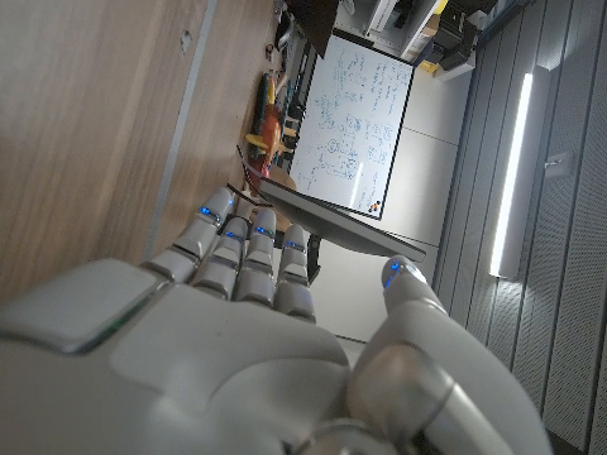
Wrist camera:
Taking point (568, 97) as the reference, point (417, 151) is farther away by 3 ft.
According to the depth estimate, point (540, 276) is 5 ft from the camera.
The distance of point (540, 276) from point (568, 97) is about 3 ft.
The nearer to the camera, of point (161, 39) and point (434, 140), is point (161, 39).
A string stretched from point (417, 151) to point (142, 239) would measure 8 ft.
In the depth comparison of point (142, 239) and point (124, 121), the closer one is point (124, 121).
